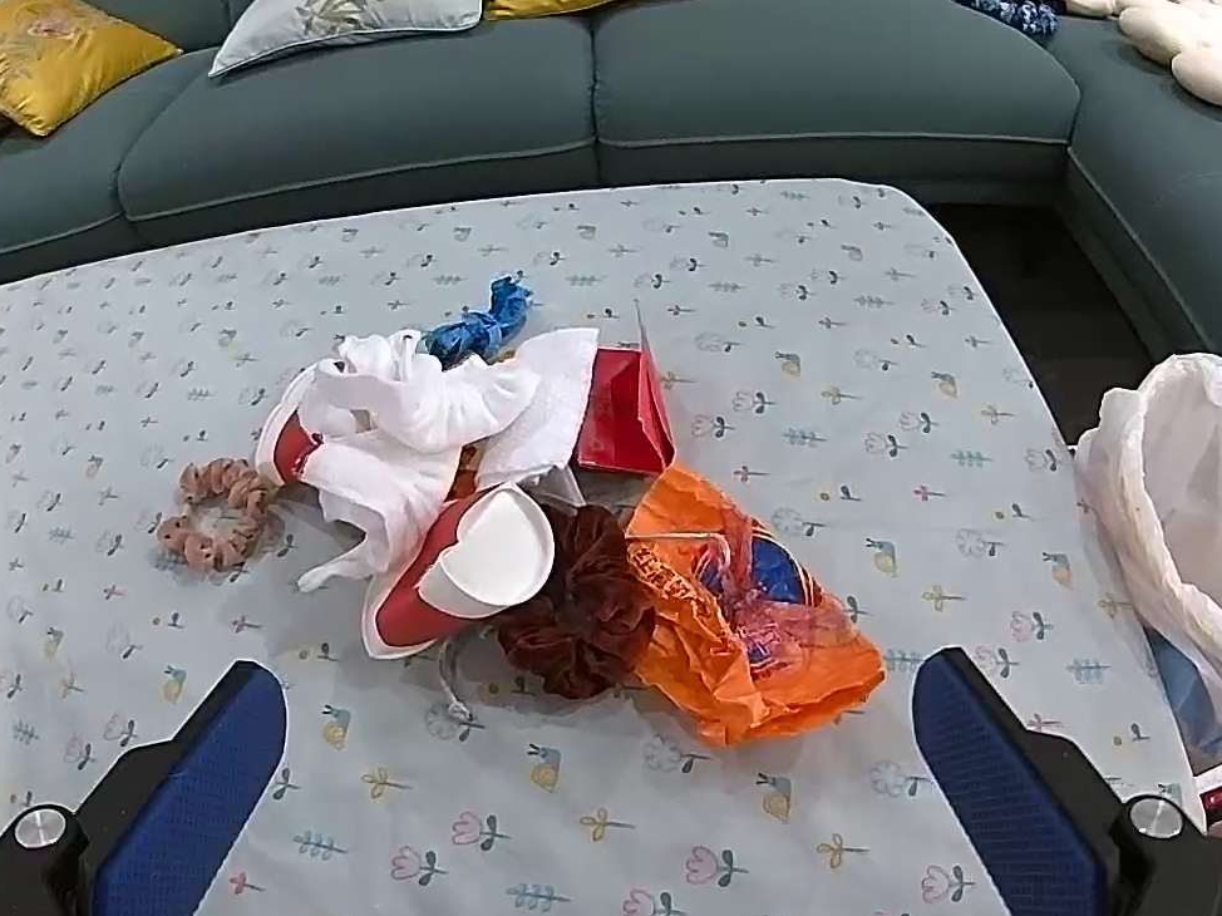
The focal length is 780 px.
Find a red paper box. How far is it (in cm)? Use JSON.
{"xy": [622, 417], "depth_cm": 38.5}
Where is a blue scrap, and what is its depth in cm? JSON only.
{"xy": [484, 323], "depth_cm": 47.8}
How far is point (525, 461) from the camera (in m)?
0.357
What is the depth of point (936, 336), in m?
0.460
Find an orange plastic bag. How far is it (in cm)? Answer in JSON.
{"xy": [748, 624], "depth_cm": 33.3}
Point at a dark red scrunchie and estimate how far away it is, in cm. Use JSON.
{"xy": [579, 624], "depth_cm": 32.5}
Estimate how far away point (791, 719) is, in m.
0.282
